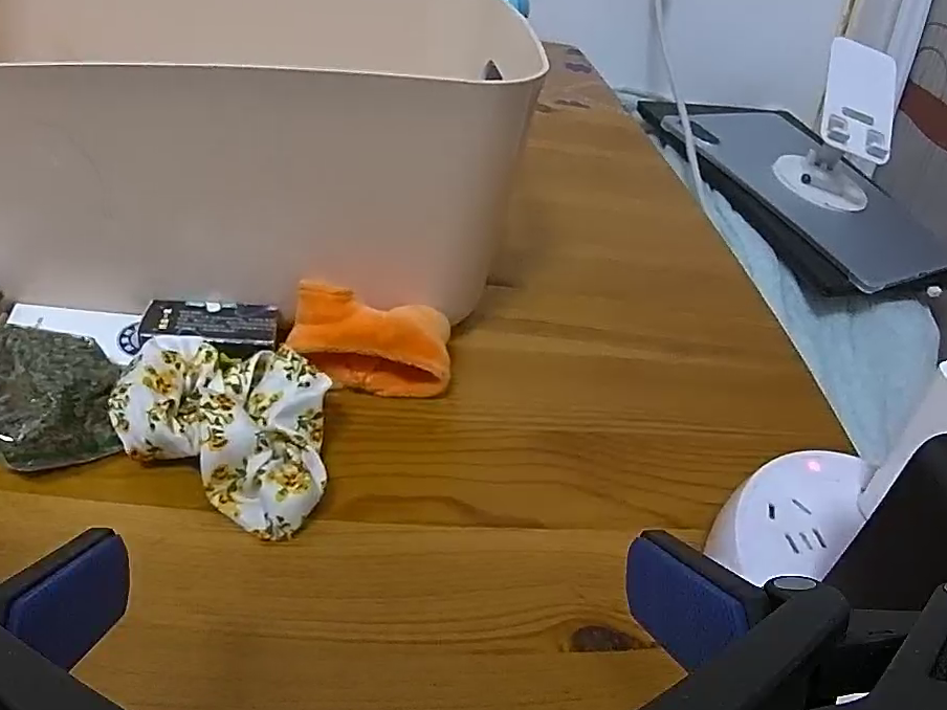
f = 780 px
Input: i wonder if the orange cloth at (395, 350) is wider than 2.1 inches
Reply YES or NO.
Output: NO.
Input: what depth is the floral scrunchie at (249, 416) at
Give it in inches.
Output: About 10.1 inches.
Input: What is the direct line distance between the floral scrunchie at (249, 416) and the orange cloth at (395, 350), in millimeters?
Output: About 62 millimeters.
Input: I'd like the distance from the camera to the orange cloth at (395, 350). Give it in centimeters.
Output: About 28.9 centimeters.
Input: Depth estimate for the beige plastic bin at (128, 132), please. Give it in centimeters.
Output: About 25.7 centimeters.
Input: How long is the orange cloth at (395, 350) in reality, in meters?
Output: About 0.060 meters.
